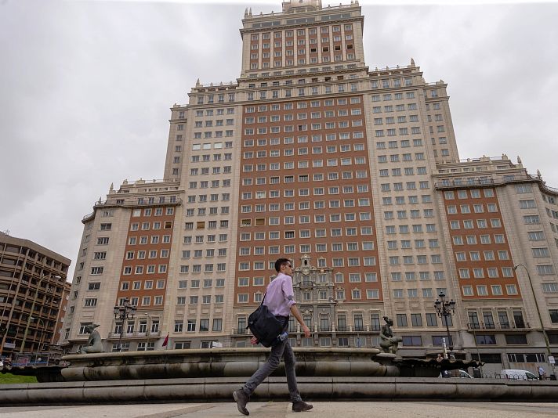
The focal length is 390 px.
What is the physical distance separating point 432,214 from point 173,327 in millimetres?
42271

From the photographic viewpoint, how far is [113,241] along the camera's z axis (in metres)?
63.8

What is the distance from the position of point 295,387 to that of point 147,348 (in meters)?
56.5

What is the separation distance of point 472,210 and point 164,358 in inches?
2281

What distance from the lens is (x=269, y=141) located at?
230 feet

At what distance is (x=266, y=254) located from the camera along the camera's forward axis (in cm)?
6091

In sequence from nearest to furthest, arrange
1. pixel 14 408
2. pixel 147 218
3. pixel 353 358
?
pixel 14 408 → pixel 353 358 → pixel 147 218

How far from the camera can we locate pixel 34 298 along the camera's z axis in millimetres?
80334

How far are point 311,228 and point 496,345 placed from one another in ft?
97.5

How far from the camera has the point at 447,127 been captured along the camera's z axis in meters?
72.5

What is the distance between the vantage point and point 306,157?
67465 millimetres

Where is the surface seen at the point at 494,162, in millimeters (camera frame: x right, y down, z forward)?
(35661, -7718, 64035)

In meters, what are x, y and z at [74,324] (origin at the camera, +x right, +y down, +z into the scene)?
(-29.63, 16.77, 57.76)

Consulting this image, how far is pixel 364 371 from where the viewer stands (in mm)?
10923

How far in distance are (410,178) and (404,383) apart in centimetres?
5721

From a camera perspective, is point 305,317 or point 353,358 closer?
point 353,358

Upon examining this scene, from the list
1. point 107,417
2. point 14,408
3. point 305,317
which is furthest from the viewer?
point 305,317

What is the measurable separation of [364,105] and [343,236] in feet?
83.4

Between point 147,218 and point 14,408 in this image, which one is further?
point 147,218

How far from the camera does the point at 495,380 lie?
9.53 m

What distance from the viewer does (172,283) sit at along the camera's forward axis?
60.4 metres

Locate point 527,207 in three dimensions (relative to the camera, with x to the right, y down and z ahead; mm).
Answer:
(36820, -304, 57257)
